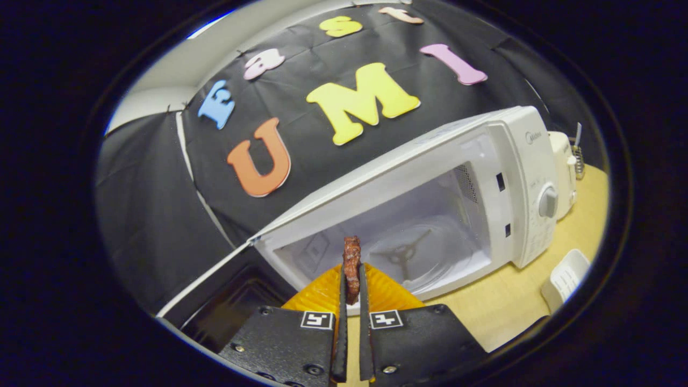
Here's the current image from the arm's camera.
Point to the food. If it isn't there, say 'can't see it'.

(352, 263)

Point (363, 135) is how far from the camera? I need it in inches.

22.2

Estimate the camera's range to point (365, 67). I need it in inches.

19.3

